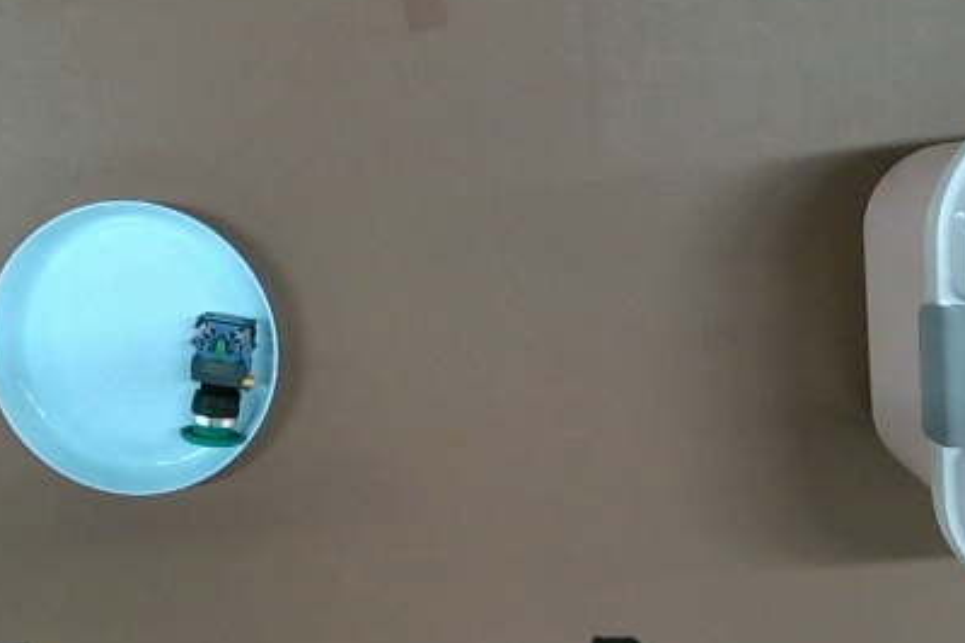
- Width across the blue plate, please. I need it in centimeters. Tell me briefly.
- About 18.5 cm.
